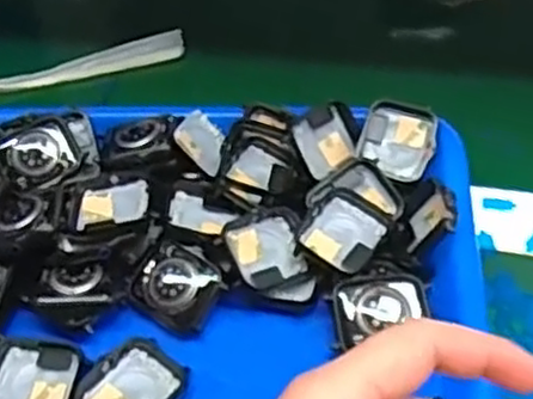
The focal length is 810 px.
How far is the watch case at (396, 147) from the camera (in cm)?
43.2
